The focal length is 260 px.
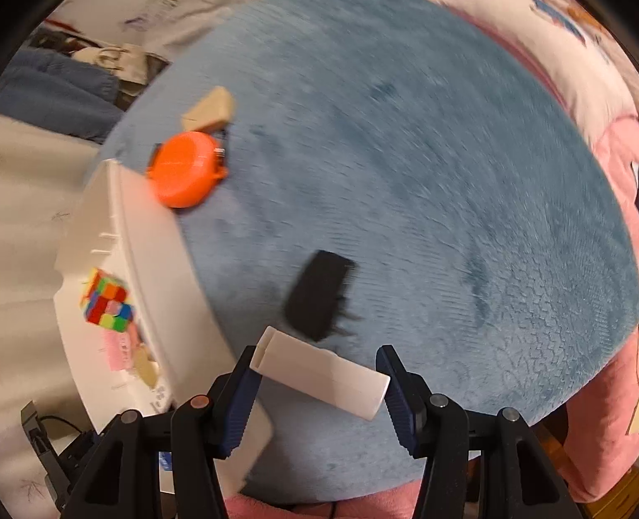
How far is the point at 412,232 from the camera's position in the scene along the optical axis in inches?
6.60

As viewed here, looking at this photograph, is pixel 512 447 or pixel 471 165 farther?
pixel 471 165

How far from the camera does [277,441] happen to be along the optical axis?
185 millimetres

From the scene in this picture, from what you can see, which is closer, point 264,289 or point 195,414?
point 195,414

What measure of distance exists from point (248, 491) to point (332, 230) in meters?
0.288

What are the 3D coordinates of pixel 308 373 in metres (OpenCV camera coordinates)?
(-0.004, 0.043, 0.090)

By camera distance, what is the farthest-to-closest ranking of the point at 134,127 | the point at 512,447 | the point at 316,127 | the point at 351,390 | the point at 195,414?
1. the point at 134,127
2. the point at 316,127
3. the point at 351,390
4. the point at 195,414
5. the point at 512,447

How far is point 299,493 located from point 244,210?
27.5cm

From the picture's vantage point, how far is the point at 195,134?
0.200 m

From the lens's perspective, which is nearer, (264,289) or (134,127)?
(264,289)

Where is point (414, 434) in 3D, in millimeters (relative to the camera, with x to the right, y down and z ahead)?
(29, 52, 60)

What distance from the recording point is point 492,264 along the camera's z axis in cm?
14.9

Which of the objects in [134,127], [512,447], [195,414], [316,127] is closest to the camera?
[512,447]

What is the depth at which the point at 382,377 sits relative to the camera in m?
0.088

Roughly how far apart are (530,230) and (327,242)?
6.14 inches

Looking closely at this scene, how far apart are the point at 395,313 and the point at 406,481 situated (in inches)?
6.06

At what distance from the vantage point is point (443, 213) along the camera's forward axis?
162 millimetres

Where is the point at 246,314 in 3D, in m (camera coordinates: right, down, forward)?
(-0.060, 0.045, 0.200)

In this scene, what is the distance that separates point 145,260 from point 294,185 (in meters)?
0.126

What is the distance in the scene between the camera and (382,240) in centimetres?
17.3

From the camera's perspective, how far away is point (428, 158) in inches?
6.56

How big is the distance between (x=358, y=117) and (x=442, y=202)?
9.6cm

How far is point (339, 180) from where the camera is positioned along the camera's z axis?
0.608 feet
